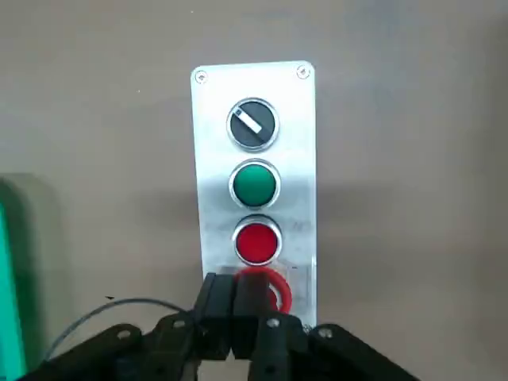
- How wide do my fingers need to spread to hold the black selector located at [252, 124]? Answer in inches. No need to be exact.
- about 1 inch
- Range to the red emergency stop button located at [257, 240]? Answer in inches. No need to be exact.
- about 7 inches
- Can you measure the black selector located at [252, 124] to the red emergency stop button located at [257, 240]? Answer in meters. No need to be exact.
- about 0.06 meters
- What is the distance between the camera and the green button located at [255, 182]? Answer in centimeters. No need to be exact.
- about 17 centimeters
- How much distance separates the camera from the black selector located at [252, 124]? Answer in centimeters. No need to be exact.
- about 16 centimeters
